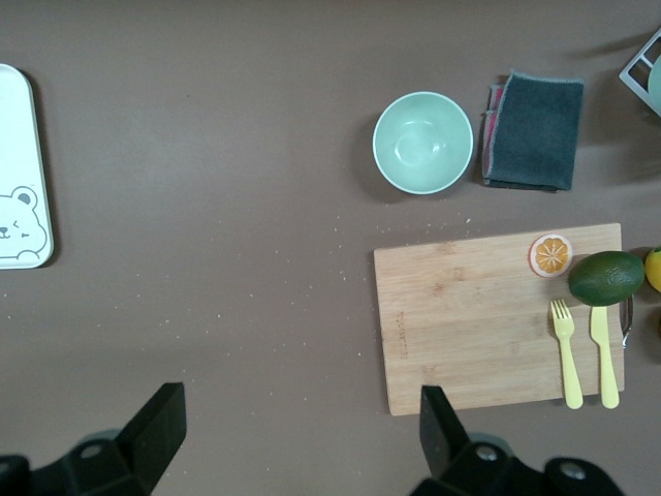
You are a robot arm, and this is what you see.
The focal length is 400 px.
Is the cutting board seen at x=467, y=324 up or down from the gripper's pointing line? down
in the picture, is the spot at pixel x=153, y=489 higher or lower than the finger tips lower
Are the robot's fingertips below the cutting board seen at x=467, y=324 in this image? yes
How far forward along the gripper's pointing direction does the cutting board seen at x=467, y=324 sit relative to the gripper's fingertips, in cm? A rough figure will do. 37 cm
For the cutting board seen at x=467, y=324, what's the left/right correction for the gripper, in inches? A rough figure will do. right 8 in
